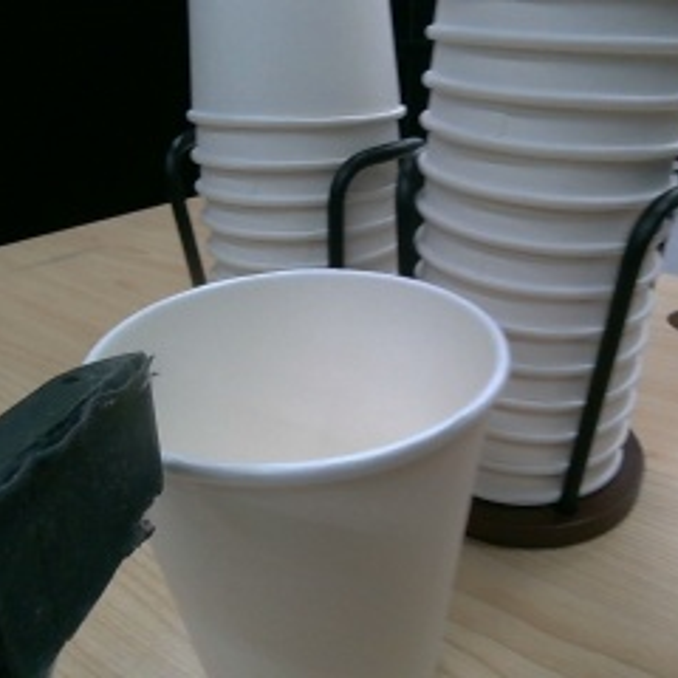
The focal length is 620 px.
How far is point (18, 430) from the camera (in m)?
0.066
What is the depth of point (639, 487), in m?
0.247
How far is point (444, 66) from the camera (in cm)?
18.1
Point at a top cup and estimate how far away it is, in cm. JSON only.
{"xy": [292, 57], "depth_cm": 20.8}
